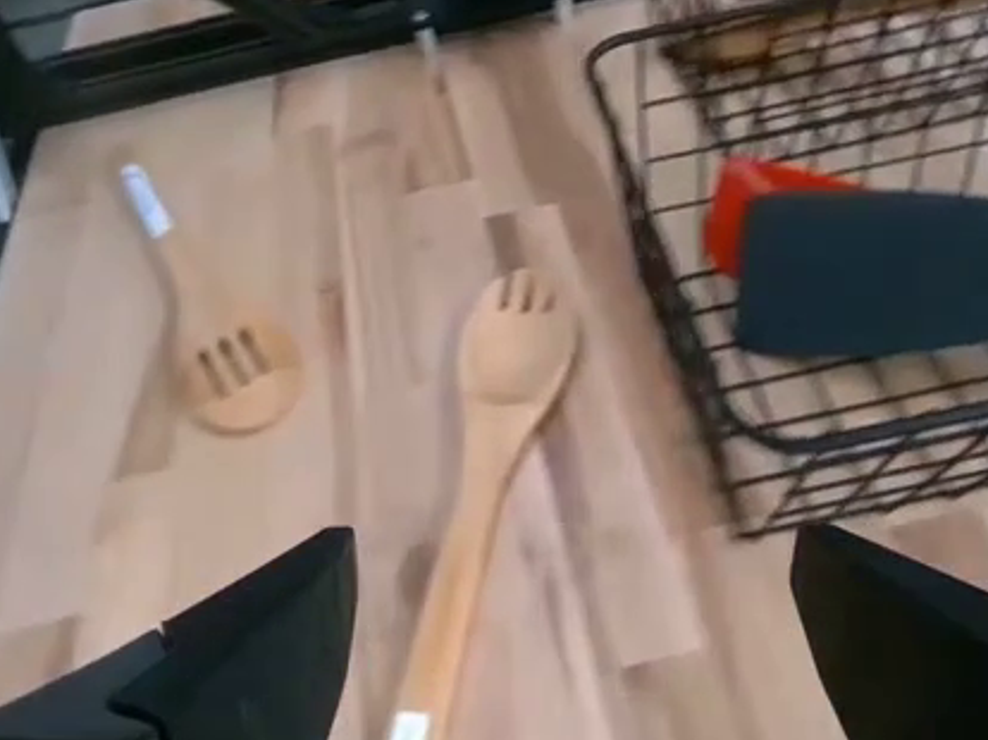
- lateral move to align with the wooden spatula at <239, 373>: 16.0 cm to the left
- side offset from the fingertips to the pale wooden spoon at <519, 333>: 1.0 cm to the left
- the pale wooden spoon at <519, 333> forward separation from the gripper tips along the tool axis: 30.3 cm
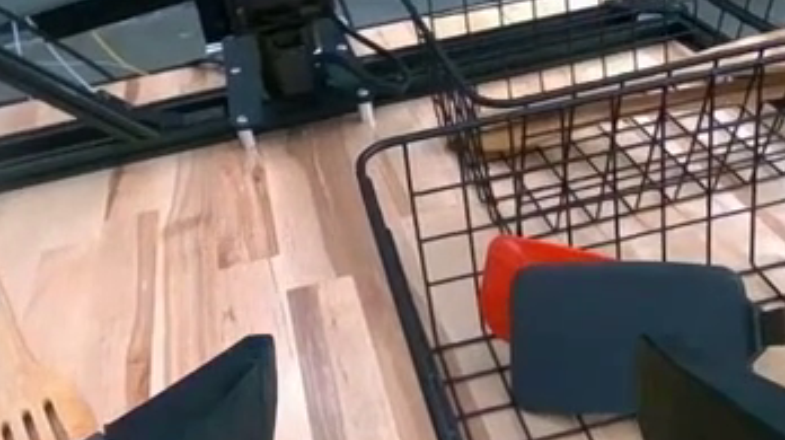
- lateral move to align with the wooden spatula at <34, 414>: 21.8 cm to the left
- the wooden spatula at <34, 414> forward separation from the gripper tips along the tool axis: 25.3 cm
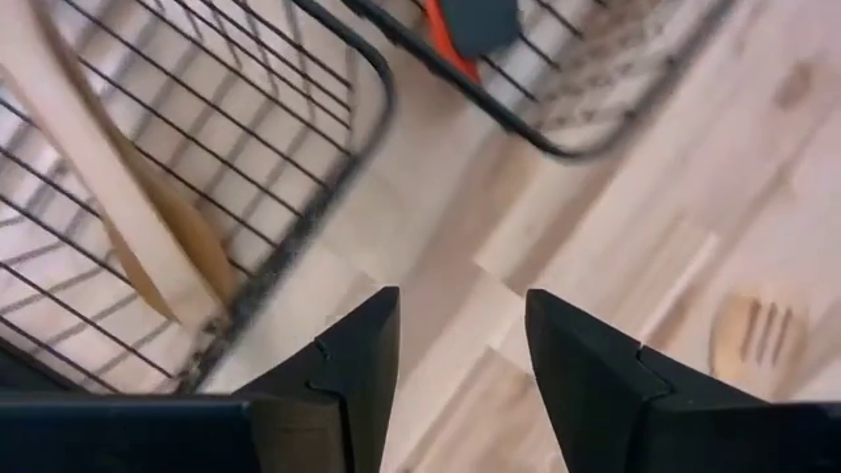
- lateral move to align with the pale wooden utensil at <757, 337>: 22.2 cm to the right
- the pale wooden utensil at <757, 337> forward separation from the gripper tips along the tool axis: 15.7 cm
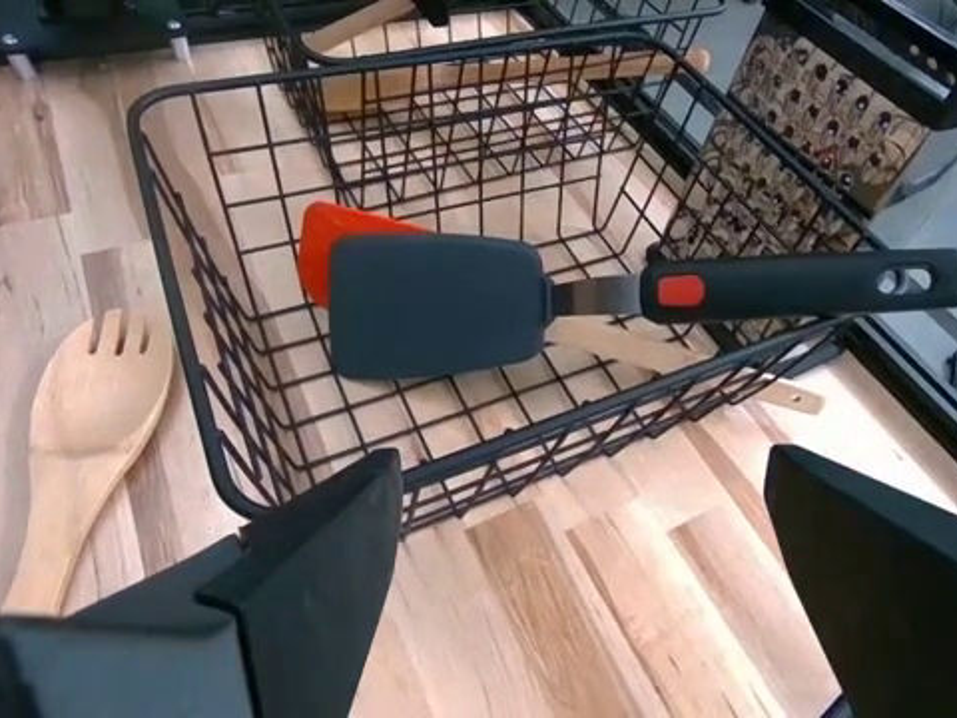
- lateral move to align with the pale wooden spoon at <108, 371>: 23.2 cm to the left
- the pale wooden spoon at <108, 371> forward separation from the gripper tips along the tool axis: 21.0 cm
